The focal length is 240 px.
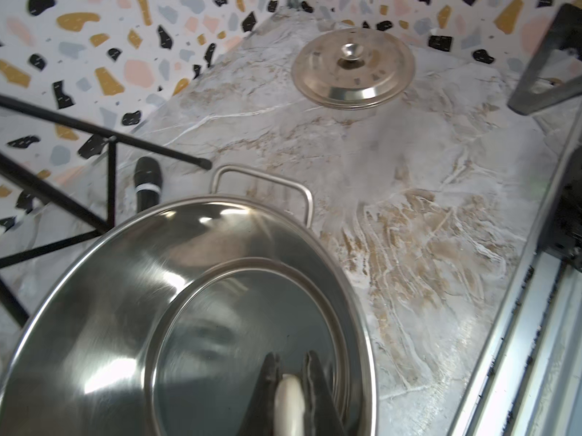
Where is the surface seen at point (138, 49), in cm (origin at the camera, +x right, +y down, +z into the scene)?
(-31.3, -32.2, 51.5)

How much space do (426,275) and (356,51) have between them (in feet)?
1.513

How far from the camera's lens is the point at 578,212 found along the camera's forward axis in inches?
13.32

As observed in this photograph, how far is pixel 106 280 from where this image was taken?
0.720ft

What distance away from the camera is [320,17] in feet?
2.396

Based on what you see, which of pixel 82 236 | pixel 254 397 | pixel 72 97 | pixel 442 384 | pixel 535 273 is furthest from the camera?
pixel 72 97

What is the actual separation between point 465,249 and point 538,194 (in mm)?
155

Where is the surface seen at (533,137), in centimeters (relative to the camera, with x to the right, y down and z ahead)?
(42.0, -13.0, 42.4)

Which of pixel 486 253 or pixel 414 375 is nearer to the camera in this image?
pixel 414 375

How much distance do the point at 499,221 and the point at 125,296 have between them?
492mm

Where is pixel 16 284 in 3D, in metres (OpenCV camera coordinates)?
(-0.444, 0.100, 0.395)

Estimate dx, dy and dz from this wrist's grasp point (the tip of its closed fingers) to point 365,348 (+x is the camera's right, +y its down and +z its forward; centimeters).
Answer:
(4.7, 2.6, 6.2)

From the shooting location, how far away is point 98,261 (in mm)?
208

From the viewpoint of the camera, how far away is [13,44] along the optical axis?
0.388m

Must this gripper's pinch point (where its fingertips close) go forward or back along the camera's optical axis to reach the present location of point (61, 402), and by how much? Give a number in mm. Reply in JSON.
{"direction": "forward", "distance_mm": 98}

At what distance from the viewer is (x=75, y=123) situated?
301 millimetres

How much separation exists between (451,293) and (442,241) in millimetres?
71

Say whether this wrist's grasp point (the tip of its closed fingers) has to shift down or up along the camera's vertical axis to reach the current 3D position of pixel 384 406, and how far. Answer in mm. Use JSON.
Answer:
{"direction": "down", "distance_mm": 148}

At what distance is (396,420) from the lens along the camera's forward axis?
0.265m

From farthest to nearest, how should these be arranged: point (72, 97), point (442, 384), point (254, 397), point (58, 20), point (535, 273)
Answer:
point (72, 97), point (58, 20), point (535, 273), point (442, 384), point (254, 397)

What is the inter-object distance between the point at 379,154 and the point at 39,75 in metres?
0.594

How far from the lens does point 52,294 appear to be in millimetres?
190

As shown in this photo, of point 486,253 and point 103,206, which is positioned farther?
point 103,206

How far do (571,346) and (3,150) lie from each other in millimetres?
877

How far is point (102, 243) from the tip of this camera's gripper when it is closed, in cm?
19.7

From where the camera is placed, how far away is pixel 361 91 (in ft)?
1.650

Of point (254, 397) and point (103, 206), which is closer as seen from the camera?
point (254, 397)
